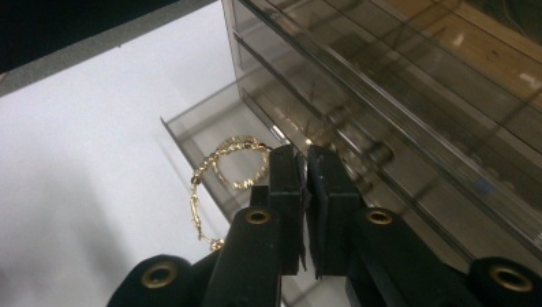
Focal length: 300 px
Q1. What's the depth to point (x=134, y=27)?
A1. 1065 millimetres

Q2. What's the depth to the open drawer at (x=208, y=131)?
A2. 238 millimetres

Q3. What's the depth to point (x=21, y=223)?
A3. 209 millimetres

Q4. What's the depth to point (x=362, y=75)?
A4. 133 millimetres

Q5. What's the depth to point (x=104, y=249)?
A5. 199 millimetres

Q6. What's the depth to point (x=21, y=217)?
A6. 211 millimetres

